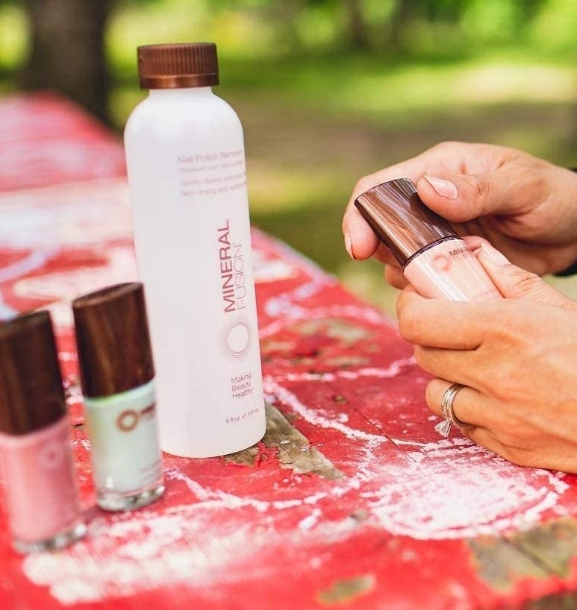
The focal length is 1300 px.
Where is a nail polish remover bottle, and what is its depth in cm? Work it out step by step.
Position in the image: (196, 252)
Edges: (175, 46), (214, 455)
Size in pixels = sqrt((214 - 175)**2 + (455 - 46)**2) = 411 px
Real size ~ 15.3 cm
Distance from the camera = focal length * real size / size in pixels = 1300 * 15.3 / 411 = 48.4 cm
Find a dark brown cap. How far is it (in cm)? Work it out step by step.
Position in the image: (113, 340)
Edges: (113, 286), (113, 394)
Size in pixels = 394 - 286 = 108 px
Real size ~ 3.6 cm
Distance from the camera = focal length * real size / size in pixels = 1300 * 3.6 / 108 = 43.3 cm
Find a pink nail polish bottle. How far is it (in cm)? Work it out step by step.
Position in the image: (425, 244)
Edges: (369, 189), (480, 299)
Size in pixels = sqrt((480 - 369)**2 + (299 - 189)**2) = 156 px
Real size ~ 6.2 cm
Distance from the camera = focal length * real size / size in pixels = 1300 * 6.2 / 156 = 51.7 cm
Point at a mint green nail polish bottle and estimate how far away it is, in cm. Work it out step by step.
Position in the image: (119, 396)
Edges: (110, 286), (131, 508)
Size in pixels = sqrt((131 - 110)**2 + (508 - 286)**2) = 223 px
Real size ~ 7.7 cm
Distance from the camera = focal length * real size / size in pixels = 1300 * 7.7 / 223 = 44.9 cm
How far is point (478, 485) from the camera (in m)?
0.48
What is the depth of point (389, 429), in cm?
53.3
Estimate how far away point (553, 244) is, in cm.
67.0
